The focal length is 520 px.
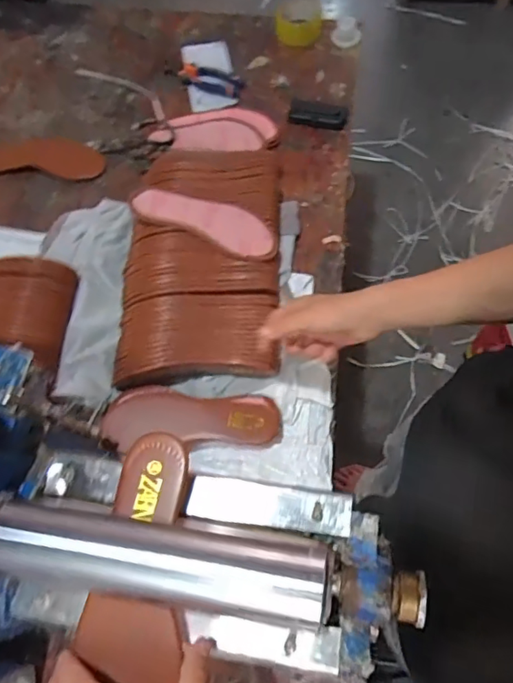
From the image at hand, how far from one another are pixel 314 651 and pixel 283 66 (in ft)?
3.237

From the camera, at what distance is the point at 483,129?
1.905m

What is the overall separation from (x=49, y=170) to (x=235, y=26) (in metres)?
0.516

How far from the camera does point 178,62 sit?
1.085m

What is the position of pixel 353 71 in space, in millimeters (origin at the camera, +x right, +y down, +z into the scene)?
(206, -575, 1036)

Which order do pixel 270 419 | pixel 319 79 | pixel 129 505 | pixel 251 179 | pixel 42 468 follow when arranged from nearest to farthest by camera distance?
pixel 129 505, pixel 42 468, pixel 270 419, pixel 251 179, pixel 319 79

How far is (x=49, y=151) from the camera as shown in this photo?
92.1 cm

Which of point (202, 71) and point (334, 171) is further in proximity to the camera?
point (202, 71)

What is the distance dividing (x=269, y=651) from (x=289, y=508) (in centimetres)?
10.5

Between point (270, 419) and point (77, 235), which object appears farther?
point (77, 235)

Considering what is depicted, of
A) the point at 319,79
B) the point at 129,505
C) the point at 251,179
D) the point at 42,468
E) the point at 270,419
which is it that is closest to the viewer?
the point at 129,505

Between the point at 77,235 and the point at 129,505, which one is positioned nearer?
the point at 129,505

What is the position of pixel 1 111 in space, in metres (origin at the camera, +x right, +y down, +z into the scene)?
(-0.509, -0.465, 1.027)

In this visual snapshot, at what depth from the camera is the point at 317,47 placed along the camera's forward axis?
1.010m

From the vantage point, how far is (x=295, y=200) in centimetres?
87.2

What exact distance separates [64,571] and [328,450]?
0.391m

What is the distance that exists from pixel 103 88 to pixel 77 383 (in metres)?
0.667

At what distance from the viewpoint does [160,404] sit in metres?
0.704

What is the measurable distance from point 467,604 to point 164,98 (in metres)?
0.986

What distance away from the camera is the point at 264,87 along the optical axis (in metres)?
0.994

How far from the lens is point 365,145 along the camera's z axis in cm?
194.0

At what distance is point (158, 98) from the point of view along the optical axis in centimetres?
101.7

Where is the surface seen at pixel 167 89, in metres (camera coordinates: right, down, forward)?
(-0.178, -0.511, 1.008)
